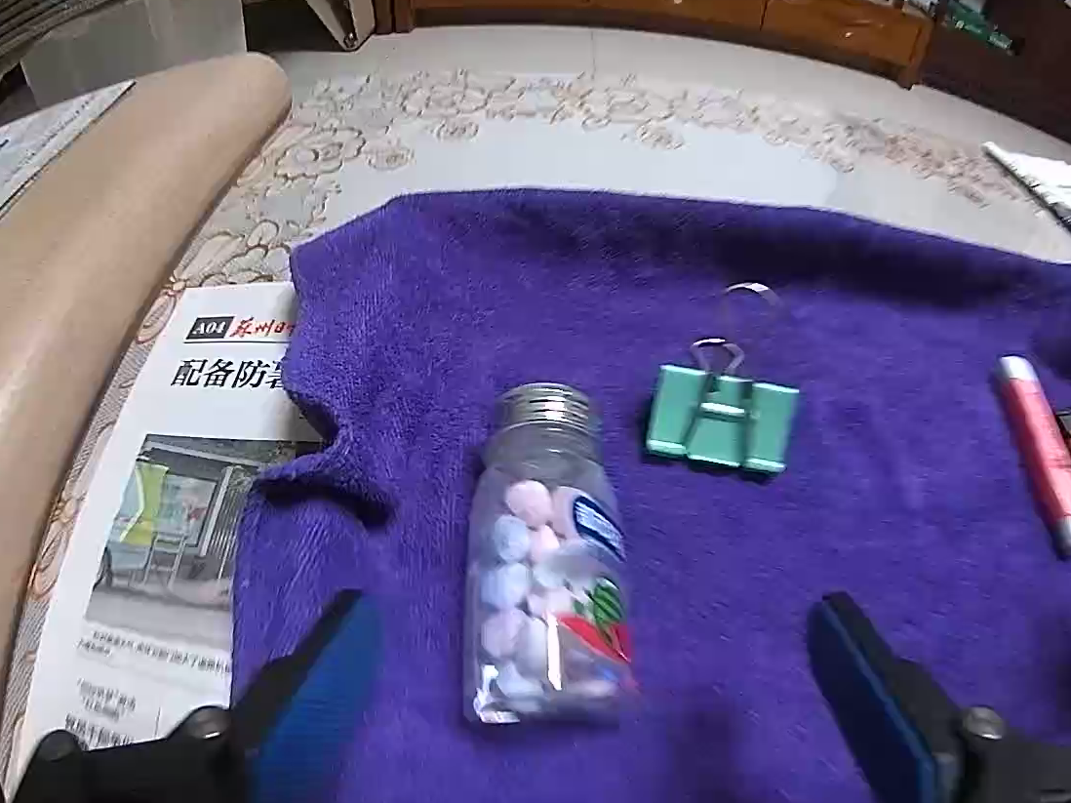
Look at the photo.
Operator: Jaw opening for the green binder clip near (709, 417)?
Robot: Width-wise, the green binder clip near (709, 417) comes in at 4.2 cm.
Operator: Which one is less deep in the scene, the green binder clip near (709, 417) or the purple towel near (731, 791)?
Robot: Between the purple towel near (731, 791) and the green binder clip near (709, 417), the nearer to the camera turns out to be the purple towel.
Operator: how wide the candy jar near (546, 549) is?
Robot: The width of the candy jar near (546, 549) is 3.5 cm.
